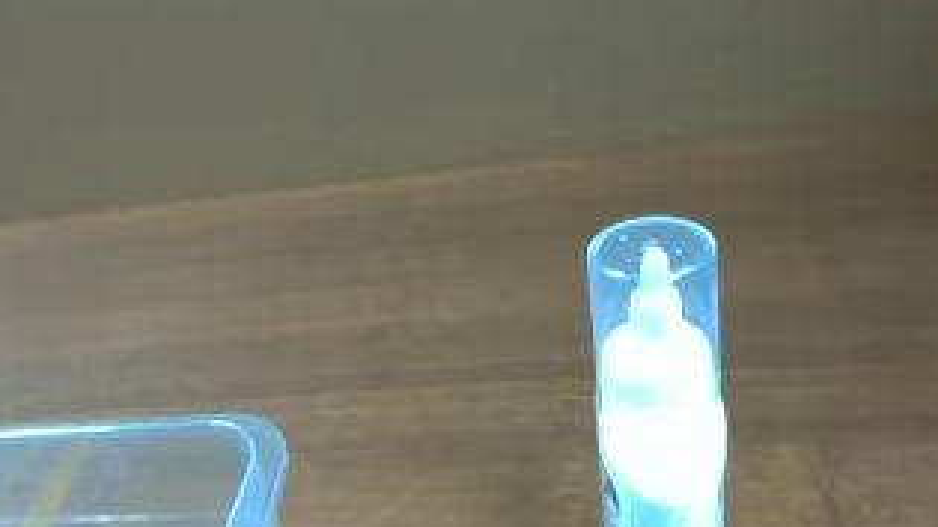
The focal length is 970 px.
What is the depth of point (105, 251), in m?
0.599
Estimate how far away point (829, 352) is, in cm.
39.9
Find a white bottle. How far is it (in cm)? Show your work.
Position in the image: (653, 254)
Endpoints: (604, 466), (726, 460)
Span in the image = √((726 − 604)² + (466 − 460)²) = 122 px
Real span ≈ 2.8 cm
Depth = focal length × real span / span in the image = 970 × 2.8 / 122 = 22.3 cm
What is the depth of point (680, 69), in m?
0.566
